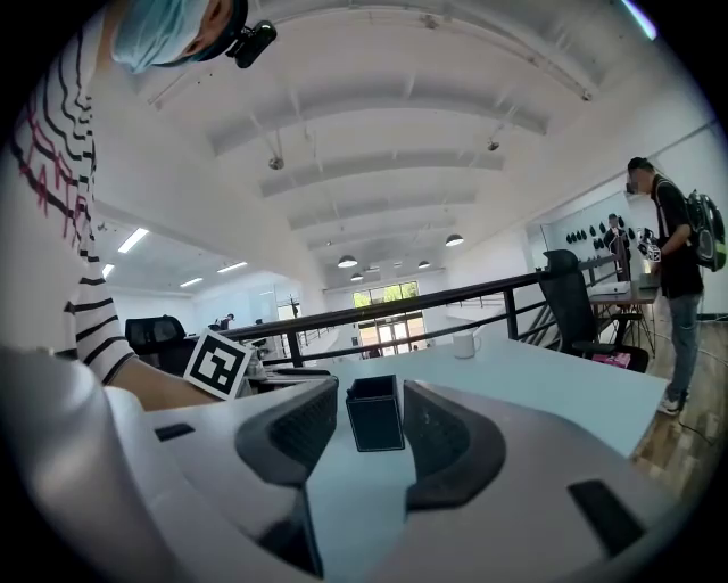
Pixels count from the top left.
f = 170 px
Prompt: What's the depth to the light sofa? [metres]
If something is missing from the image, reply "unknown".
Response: unknown

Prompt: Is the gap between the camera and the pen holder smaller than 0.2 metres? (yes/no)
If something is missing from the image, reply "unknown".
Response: no

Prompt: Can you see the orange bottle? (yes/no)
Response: no

